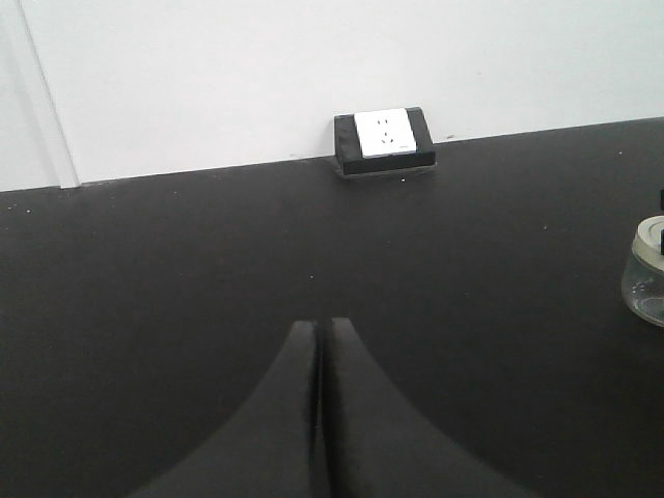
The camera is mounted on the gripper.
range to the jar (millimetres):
447
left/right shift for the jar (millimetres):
286 to the right
